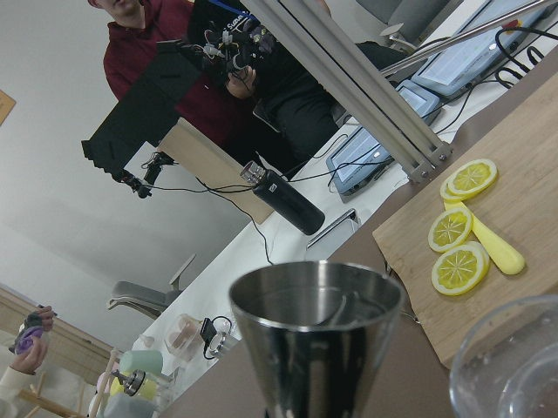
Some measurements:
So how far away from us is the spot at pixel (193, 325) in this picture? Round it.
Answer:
110 cm.
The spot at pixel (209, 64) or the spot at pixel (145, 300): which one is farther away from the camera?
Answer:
The spot at pixel (145, 300).
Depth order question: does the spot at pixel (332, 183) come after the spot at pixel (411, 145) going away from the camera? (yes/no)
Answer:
Yes.
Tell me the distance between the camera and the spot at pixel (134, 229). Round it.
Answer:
264 cm.
